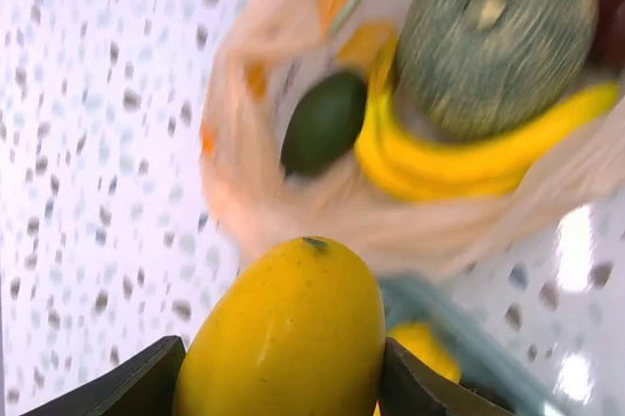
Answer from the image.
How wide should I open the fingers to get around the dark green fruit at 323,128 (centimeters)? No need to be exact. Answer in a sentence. That'd be about 5 cm.
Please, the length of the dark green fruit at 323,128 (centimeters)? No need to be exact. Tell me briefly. Roughly 9 cm at its longest.
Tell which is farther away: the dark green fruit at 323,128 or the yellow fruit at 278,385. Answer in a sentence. That's the dark green fruit.
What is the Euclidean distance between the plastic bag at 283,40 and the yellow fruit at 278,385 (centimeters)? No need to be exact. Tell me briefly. Approximately 26 cm.
